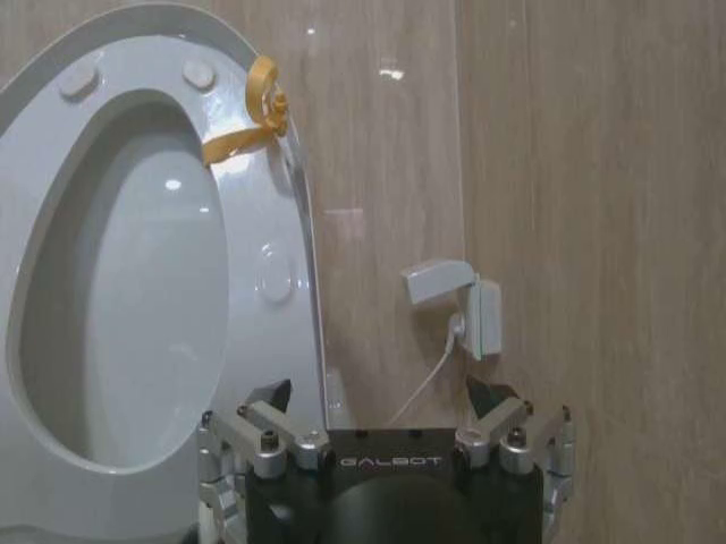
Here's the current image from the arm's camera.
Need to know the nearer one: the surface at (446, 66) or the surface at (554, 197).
The surface at (554, 197).
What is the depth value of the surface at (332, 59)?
68.7cm.
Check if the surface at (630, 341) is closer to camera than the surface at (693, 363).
No.
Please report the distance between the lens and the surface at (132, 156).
42.6cm.
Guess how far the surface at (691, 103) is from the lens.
28.6cm.
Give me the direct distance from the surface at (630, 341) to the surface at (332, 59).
58.2cm.
